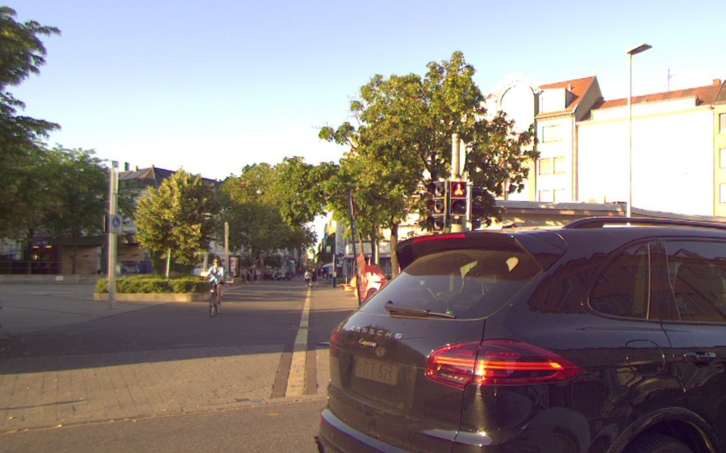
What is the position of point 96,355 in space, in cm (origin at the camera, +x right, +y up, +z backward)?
(-454, -216, -1123)

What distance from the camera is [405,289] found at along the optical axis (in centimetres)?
249

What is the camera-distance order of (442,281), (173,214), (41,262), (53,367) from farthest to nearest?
(41,262)
(173,214)
(53,367)
(442,281)

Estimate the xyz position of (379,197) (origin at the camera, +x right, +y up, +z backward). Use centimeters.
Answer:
(85, 123, -2787)

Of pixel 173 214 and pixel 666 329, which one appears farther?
pixel 173 214

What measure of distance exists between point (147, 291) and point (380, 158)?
51.1 feet

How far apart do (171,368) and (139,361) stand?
85cm

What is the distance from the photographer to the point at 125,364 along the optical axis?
10.4 m

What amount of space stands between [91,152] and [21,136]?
5457cm

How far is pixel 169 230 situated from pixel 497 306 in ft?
108

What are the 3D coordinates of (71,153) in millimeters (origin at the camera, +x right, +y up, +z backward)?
(-26862, 6526, -61880)

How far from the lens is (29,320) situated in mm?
18713

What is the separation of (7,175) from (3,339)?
372 cm

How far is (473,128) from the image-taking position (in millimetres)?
18662

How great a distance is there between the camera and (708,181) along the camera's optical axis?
5452 centimetres

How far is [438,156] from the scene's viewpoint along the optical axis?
18.2m

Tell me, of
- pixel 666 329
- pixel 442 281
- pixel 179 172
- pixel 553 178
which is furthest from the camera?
pixel 553 178

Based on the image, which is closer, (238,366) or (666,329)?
(666,329)

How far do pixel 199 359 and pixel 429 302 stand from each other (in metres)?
9.10

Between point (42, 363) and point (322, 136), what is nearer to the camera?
point (42, 363)

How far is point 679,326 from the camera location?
2701 mm

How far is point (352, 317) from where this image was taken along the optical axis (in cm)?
242

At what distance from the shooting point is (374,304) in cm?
256
